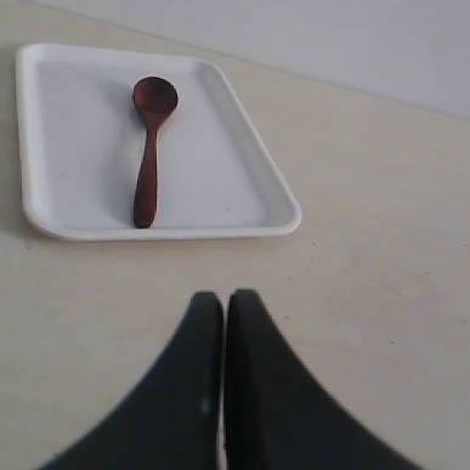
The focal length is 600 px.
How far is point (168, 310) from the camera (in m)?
0.356
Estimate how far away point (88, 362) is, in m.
0.315
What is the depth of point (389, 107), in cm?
67.5
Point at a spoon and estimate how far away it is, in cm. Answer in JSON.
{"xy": [156, 98], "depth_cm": 52.5}
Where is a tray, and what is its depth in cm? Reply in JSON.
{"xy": [221, 183], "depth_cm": 47.2}
